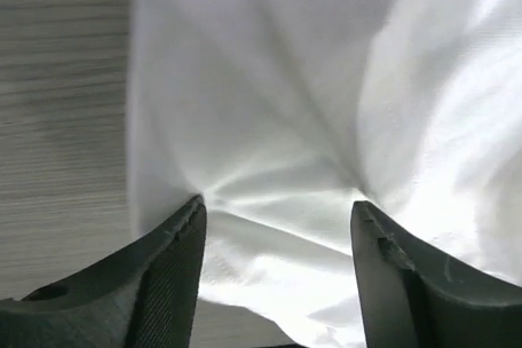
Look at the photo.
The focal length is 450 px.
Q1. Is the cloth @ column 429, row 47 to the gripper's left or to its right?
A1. right

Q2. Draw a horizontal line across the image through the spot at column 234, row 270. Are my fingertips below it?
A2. no

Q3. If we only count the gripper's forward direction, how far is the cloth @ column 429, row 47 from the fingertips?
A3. about 0.006 m

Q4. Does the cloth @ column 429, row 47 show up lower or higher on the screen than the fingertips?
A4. higher

